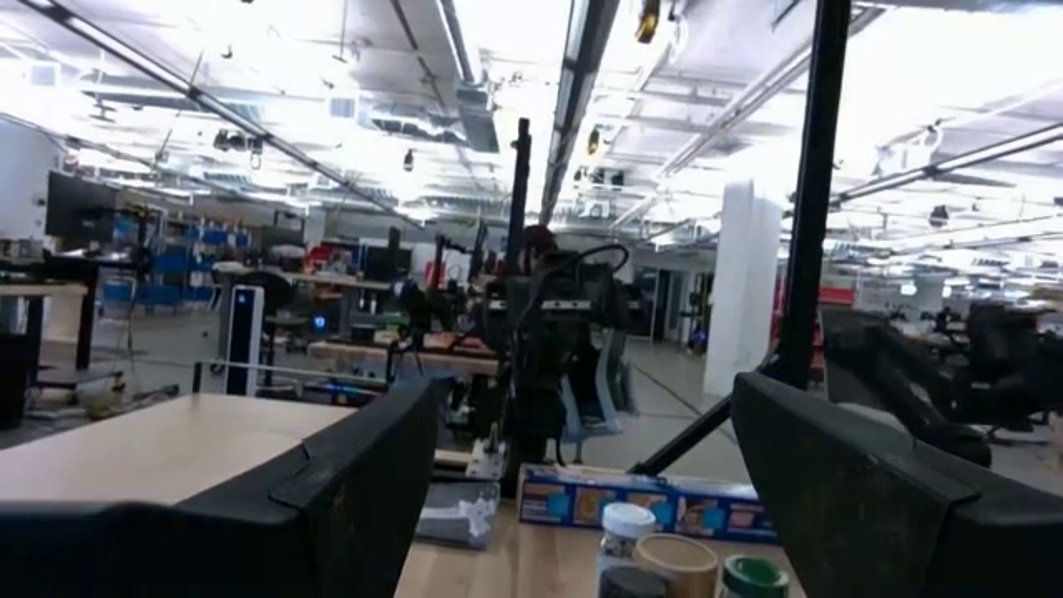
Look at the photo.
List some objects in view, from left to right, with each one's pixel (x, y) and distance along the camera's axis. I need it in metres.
1. black monitor: [77, 210]; 4.077 m
2. blue storage bin: [115, 291]; 4.257 m
3. blue storage bin: [153, 294]; 4.399 m
4. blue storage bin: [166, 263]; 4.477 m
5. blue storage bin: [210, 236]; 4.598 m
6. blue cardboard box: [577, 497]; 0.677 m
7. clear plastic jar: [623, 524]; 0.432 m

